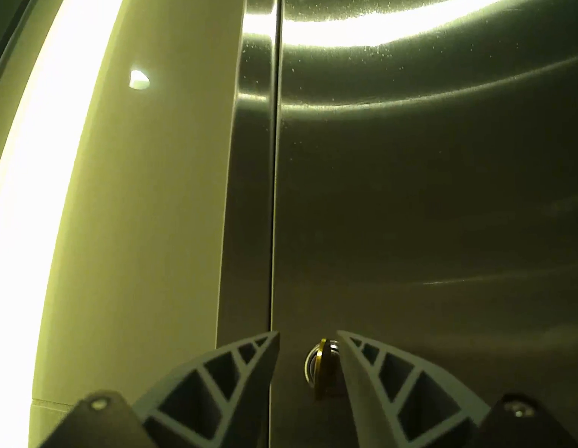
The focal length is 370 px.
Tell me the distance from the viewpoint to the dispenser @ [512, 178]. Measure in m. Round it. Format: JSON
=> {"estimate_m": 0.15}
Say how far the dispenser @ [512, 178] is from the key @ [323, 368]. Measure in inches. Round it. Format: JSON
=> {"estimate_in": 5}
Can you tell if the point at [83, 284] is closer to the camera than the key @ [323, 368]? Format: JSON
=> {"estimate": false}
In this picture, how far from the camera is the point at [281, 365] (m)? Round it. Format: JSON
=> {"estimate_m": 0.15}
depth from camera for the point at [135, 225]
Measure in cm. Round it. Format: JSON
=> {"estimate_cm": 21}
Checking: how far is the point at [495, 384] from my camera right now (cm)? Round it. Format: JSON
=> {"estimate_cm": 13}
